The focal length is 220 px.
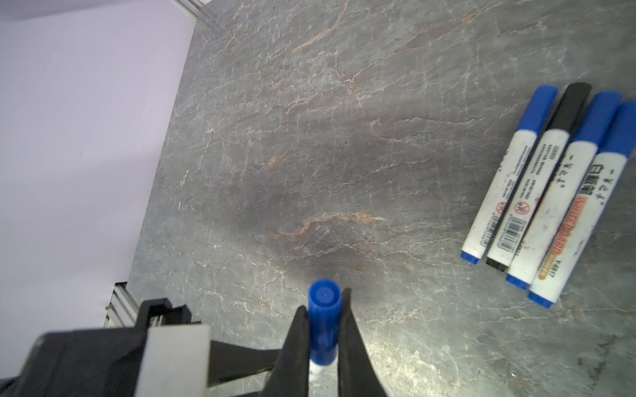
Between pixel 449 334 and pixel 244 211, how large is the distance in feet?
0.958

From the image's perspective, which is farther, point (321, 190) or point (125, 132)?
point (125, 132)

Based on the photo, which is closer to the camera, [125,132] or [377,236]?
[377,236]

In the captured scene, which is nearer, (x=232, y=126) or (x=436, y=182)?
(x=436, y=182)

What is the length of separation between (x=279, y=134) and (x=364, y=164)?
14.9 cm

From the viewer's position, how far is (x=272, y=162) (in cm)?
33.4

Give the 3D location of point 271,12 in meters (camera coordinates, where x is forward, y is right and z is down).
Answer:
(0.403, -0.092, -0.303)

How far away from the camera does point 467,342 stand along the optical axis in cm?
17.6

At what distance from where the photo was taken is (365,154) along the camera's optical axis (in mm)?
252

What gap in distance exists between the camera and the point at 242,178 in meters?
0.367

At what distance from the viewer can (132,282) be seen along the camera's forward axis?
1.745 feet

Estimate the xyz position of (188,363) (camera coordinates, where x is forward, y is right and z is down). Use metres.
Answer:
(0.075, -0.045, 0.054)

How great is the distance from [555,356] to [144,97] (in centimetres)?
78.5

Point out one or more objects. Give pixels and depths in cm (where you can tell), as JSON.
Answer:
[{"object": "white pen", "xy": [317, 372]}, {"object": "black cap", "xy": [569, 110], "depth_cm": 15.9}]

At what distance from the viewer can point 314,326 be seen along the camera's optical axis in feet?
0.273

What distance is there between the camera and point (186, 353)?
0.076 meters

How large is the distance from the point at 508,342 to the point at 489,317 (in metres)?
0.017

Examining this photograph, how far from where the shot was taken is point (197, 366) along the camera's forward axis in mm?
76
